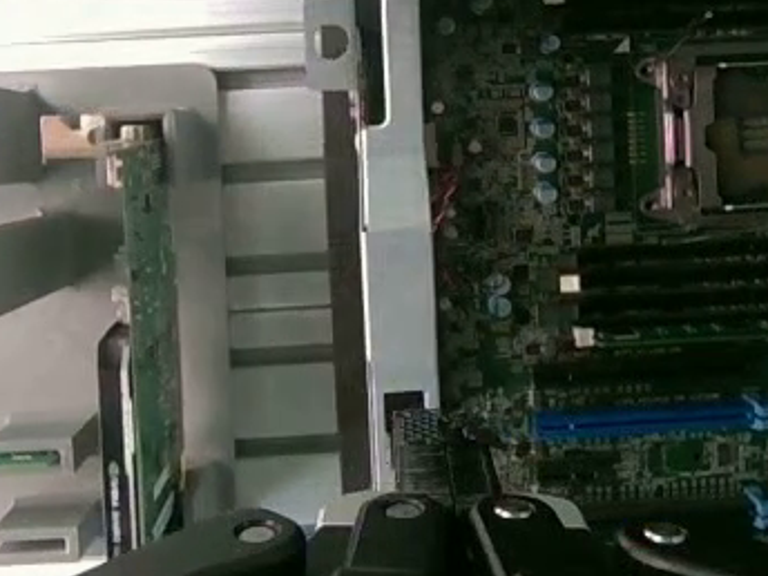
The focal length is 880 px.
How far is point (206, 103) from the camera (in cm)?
37.2
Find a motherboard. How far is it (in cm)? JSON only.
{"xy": [757, 181], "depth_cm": 36.2}
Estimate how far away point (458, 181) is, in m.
0.36
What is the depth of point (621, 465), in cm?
36.7
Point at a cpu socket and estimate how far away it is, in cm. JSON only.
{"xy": [757, 117], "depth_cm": 36.1}
